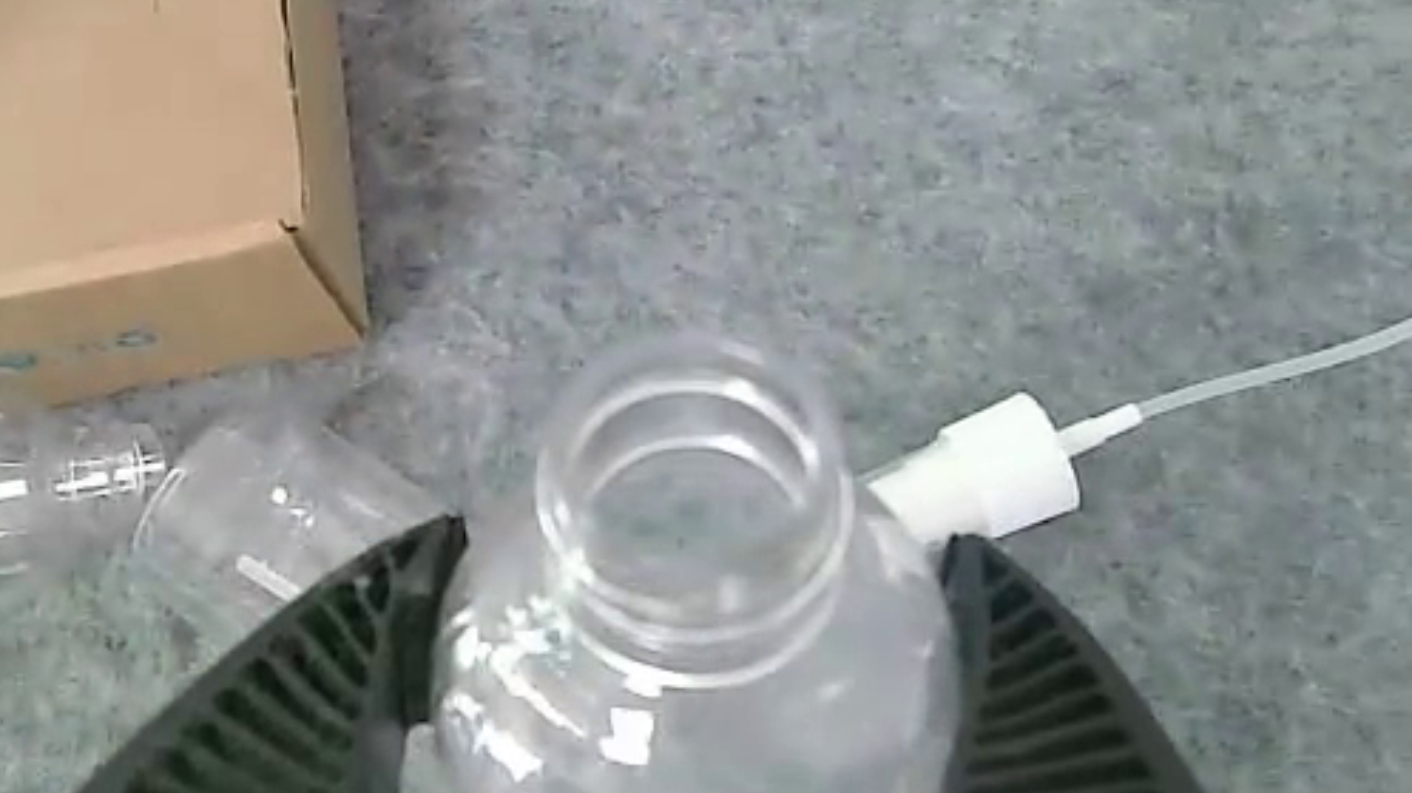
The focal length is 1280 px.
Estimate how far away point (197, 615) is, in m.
0.259
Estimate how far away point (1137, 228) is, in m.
0.285
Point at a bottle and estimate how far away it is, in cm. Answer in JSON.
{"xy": [700, 646], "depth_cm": 10.5}
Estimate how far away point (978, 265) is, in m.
0.284
